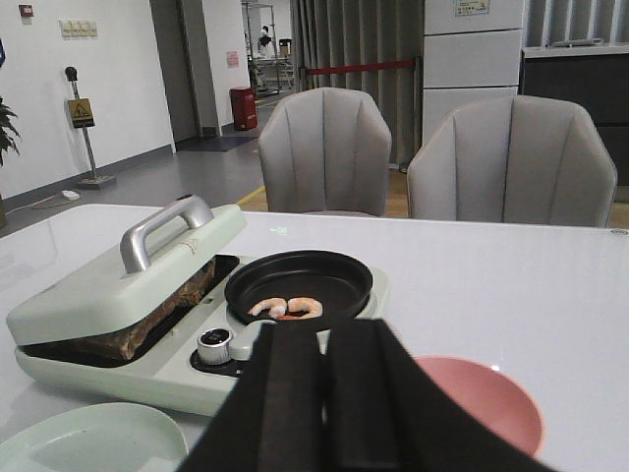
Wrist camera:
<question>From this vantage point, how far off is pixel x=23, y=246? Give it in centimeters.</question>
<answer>92.3 cm</answer>
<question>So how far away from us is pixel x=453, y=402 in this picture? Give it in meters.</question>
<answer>0.077 m</answer>
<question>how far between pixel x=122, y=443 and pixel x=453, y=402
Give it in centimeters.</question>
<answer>43.5 cm</answer>
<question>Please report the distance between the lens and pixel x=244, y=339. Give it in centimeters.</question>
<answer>40.5 cm</answer>
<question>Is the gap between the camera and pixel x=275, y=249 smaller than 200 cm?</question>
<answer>yes</answer>
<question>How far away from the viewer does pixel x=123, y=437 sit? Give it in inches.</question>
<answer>17.3 in</answer>
